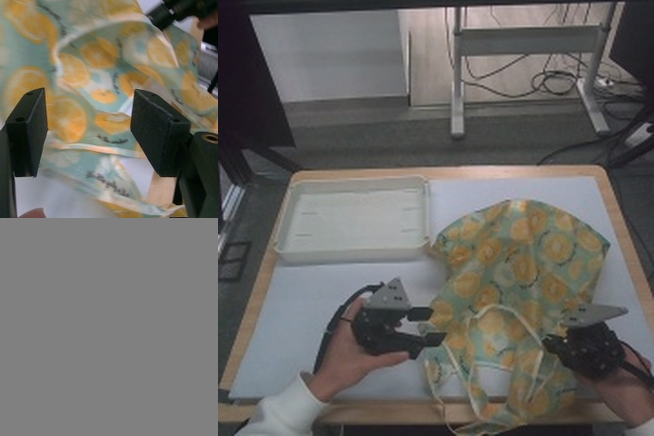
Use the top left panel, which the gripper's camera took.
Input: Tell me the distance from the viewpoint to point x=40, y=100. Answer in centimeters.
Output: 9.7 centimeters
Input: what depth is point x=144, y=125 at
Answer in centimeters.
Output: 10.2 centimeters
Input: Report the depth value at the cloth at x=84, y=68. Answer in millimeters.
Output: 227 millimeters
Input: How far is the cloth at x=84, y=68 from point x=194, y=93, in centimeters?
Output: 13.1 centimeters
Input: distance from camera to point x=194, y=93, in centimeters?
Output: 24.5 centimeters
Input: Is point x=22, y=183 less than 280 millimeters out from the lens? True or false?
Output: True
